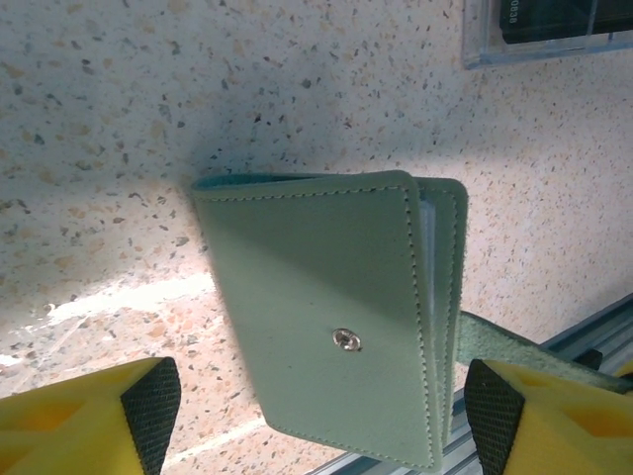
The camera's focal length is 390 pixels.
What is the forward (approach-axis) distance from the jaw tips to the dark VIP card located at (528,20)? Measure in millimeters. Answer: 130 mm
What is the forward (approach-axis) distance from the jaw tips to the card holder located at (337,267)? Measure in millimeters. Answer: 24 mm
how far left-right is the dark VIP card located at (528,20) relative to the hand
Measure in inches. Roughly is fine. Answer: 4 in to the right
